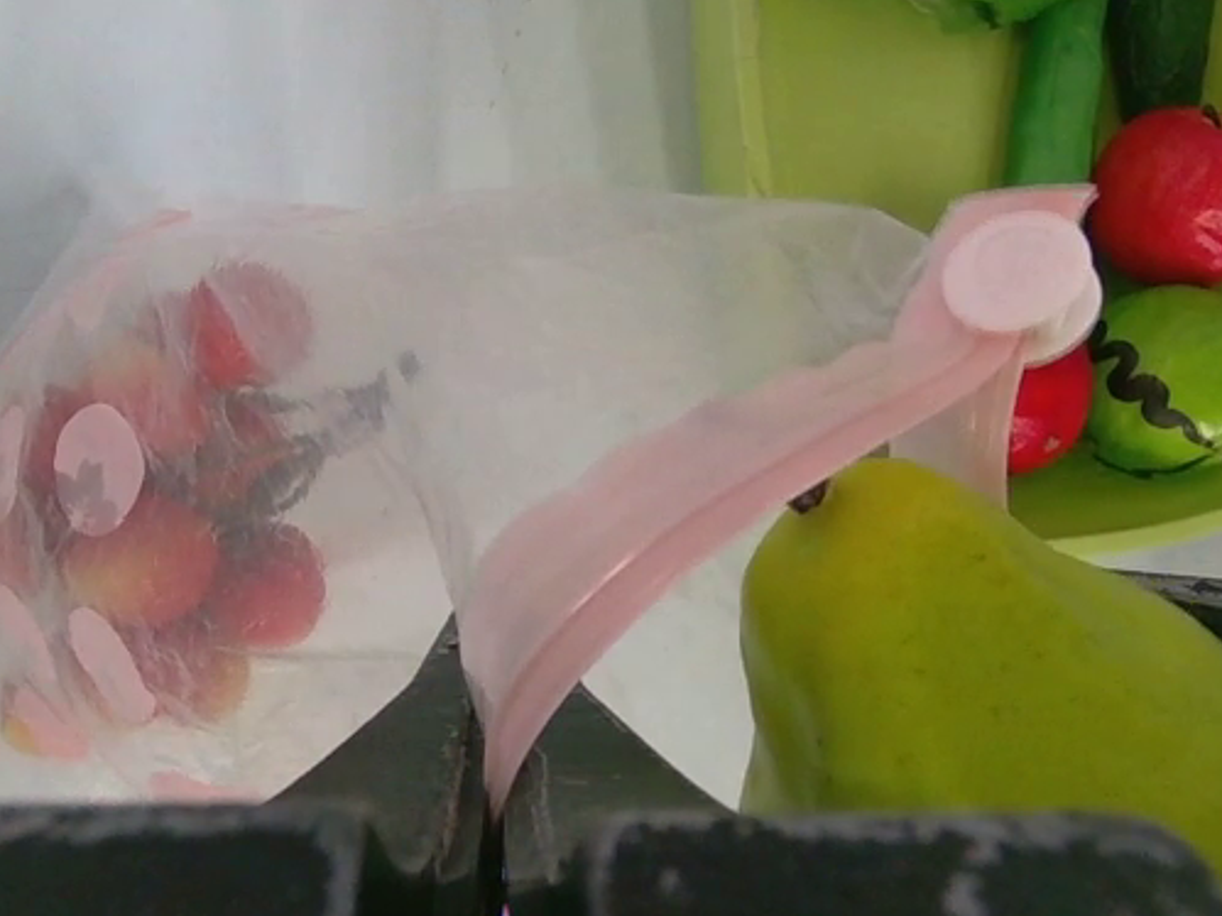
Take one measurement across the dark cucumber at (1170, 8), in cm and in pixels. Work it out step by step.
Physical size: about 4.3 cm
Endpoints: (1110, 0), (1212, 14)
Size in pixels = sqrt((1212 - 1110)^2 + (14 - 0)^2) = 103 px
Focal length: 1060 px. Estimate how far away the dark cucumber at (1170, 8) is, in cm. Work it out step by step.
Depth = focal length * physical size / size in pixels = 1060 * 4.3 / 103 = 44.3 cm
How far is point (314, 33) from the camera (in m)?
0.386
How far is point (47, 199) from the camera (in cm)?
36.2
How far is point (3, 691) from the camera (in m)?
0.344
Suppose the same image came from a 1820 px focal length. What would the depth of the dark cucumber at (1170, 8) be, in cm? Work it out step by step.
Depth = focal length * physical size / size in pixels = 1820 * 4.3 / 103 = 76.0 cm
